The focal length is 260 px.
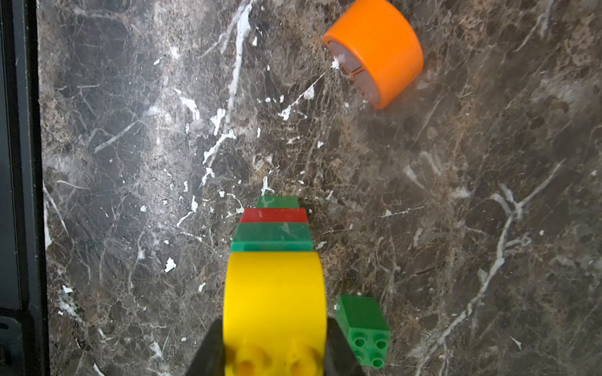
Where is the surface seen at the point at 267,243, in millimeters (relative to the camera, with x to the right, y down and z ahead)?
(-14, 20, 102)

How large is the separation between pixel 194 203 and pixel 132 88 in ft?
0.314

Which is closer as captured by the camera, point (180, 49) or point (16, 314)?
point (180, 49)

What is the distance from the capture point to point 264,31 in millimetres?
184

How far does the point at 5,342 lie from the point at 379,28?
39.2 cm

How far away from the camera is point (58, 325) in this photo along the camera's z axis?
230mm

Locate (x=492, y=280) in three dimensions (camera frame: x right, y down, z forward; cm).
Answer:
(16.3, 7.5, 24.5)

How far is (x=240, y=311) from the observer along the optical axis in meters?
0.080

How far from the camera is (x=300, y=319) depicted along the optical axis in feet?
0.268

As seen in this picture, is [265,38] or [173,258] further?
[173,258]

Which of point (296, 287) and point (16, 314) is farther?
point (16, 314)

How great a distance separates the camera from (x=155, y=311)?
232 mm

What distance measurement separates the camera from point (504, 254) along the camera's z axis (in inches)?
9.43

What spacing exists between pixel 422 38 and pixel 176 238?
9.43 inches

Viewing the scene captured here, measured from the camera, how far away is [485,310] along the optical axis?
25.2 cm

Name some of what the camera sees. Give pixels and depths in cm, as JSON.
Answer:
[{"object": "small green square brick", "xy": [364, 328], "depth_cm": 20.4}]

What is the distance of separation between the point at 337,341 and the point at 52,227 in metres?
0.261

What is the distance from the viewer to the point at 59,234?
20.9 centimetres
